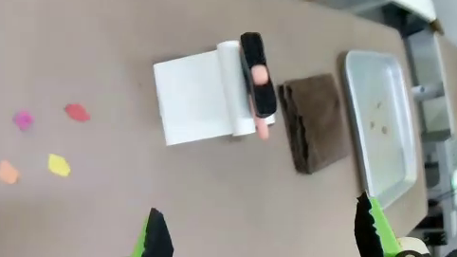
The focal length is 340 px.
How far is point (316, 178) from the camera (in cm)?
60.2
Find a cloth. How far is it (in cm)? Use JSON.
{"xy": [318, 136], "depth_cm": 60.2}
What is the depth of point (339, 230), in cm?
63.6
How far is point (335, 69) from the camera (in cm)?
69.8
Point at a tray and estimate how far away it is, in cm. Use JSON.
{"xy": [378, 102], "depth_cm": 81.9}
